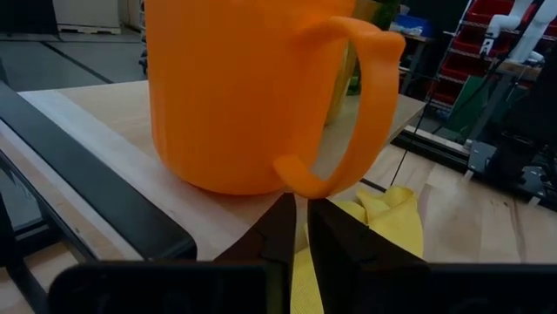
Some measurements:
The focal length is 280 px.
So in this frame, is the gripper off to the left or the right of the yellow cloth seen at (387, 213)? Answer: Left.
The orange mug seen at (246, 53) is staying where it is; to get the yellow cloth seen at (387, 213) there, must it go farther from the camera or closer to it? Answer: Closer.
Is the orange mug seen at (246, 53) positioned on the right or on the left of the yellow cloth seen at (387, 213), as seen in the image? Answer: Left.
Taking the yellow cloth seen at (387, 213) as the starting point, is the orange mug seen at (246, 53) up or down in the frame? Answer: Up.
